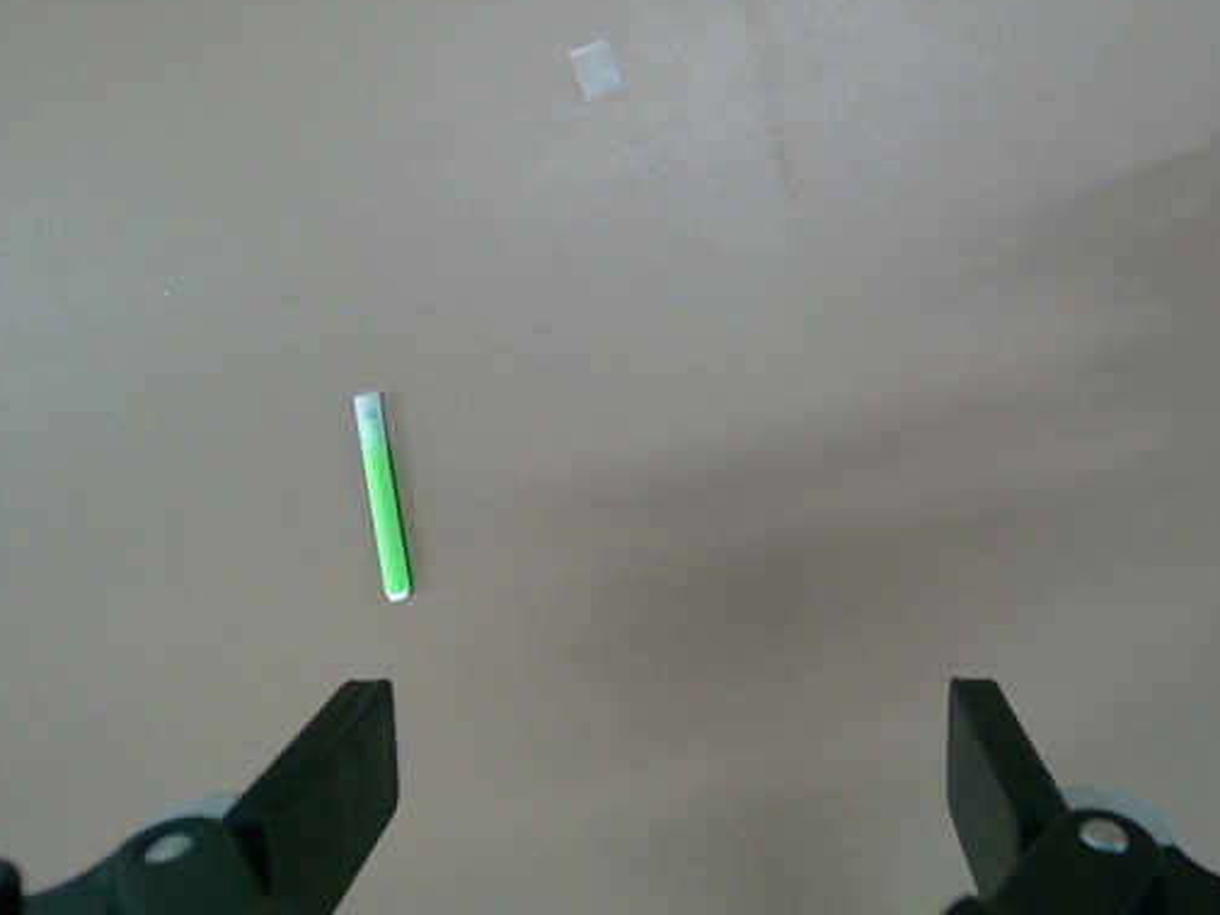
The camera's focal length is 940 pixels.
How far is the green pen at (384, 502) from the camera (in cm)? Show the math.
Physical span ~ 13.2 cm
Edge pixels: (367, 392), (400, 598)
Span in the image = sqrt((400 - 367)**2 + (598 - 392)**2) = 209 px
Distance from the camera = focal length * physical span / span in the image = 940 * 13.2 / 209 = 59.4 cm
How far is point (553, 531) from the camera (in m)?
0.587
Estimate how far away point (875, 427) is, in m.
0.567
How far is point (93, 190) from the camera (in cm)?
57.8
